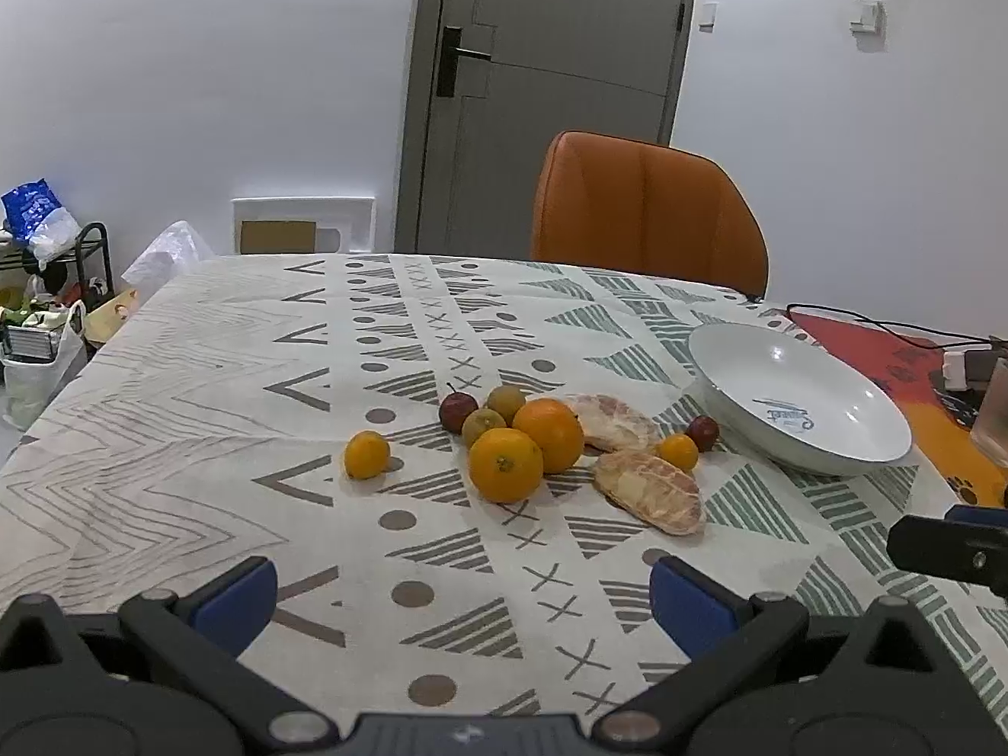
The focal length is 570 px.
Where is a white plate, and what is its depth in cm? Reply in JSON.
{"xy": [791, 397], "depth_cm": 44.3}
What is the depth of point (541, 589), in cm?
25.3
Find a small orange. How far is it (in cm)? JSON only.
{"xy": [503, 462], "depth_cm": 28.6}
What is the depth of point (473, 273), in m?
0.593
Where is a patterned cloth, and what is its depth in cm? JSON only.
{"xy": [190, 456], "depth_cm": 29.8}
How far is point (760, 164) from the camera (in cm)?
127.4
